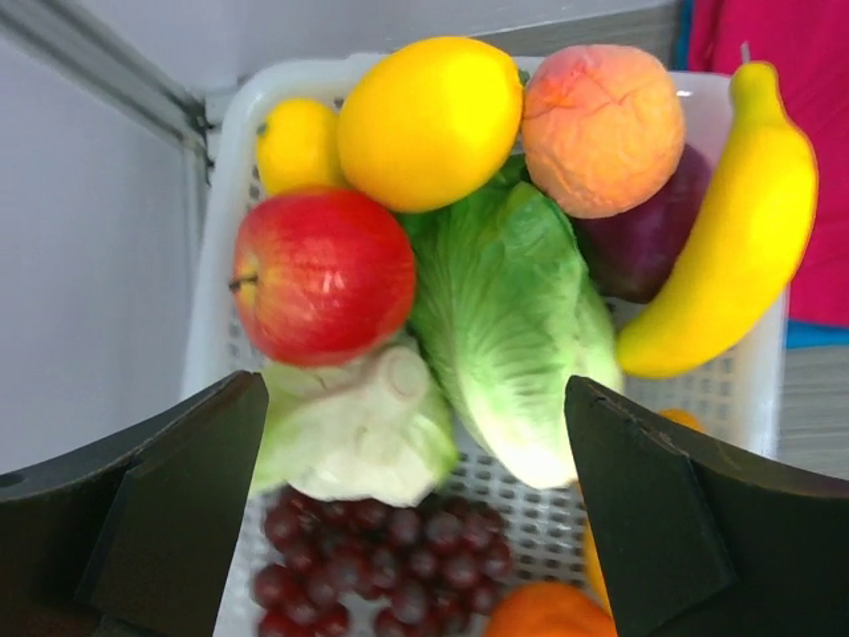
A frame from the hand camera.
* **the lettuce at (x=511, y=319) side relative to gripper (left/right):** Right
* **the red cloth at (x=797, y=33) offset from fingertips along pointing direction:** 22 cm
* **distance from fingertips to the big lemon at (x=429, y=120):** 11 cm
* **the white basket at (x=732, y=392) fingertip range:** 16 cm
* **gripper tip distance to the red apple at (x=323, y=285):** 7 cm
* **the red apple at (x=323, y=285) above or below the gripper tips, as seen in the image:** Above
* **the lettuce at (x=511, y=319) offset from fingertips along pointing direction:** 7 cm
